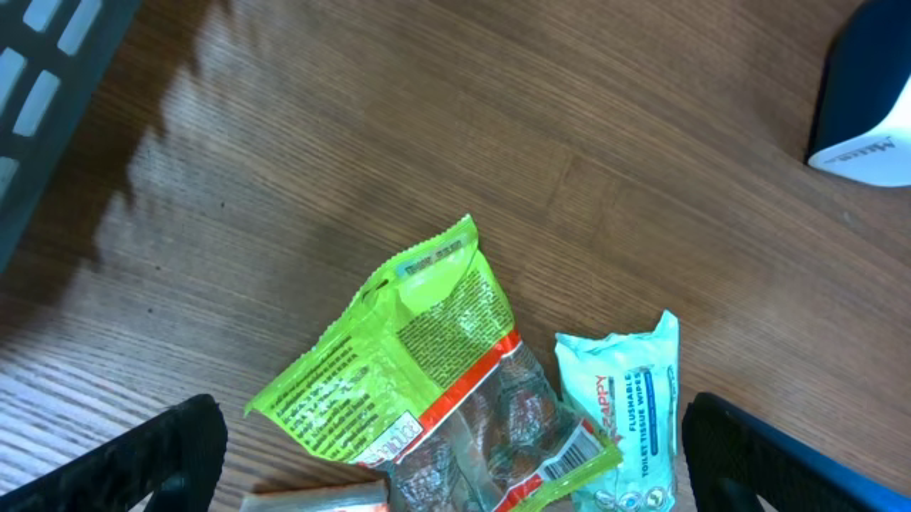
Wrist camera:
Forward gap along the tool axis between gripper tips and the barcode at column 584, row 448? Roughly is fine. 11 centimeters.
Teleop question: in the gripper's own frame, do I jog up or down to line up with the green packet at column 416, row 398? Down.
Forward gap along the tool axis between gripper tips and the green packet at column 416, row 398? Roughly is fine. 10 centimeters.
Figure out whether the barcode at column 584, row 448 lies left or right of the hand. Right.
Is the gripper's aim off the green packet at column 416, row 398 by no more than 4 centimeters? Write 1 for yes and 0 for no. 0
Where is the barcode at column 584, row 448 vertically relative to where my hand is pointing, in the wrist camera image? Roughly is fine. Down by 14 centimeters.
